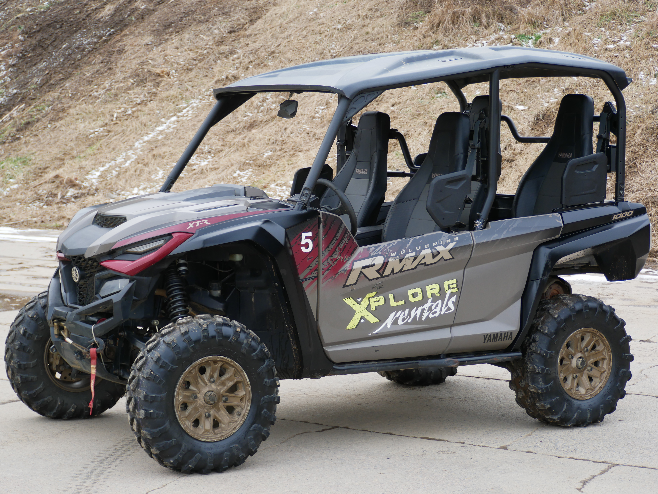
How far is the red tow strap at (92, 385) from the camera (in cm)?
730.1
